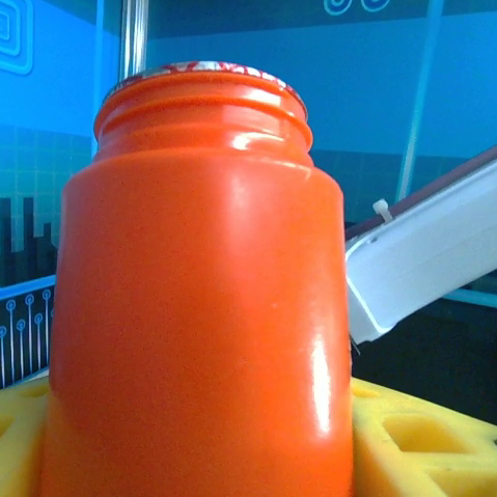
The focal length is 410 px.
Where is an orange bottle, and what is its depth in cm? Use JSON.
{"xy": [200, 373], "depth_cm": 4.9}
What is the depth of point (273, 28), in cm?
66.8
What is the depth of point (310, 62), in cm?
64.8
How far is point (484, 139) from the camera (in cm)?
55.3
